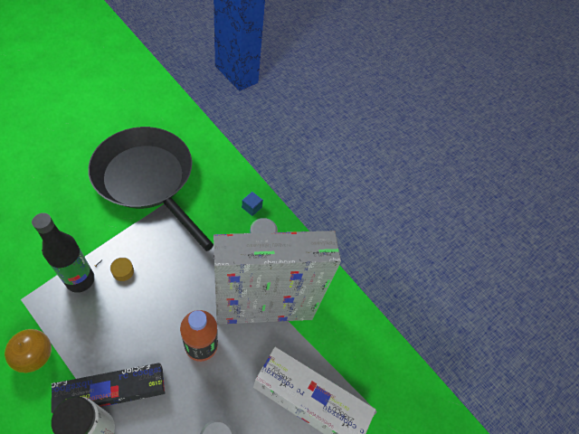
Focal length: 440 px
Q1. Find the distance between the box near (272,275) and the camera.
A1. Around 70.5 cm

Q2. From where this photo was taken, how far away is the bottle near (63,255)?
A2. Around 75.6 cm

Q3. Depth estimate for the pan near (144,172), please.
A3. Around 105.2 cm

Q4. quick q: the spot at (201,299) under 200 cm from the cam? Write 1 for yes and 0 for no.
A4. 1

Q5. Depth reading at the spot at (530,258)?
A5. Around 202.3 cm

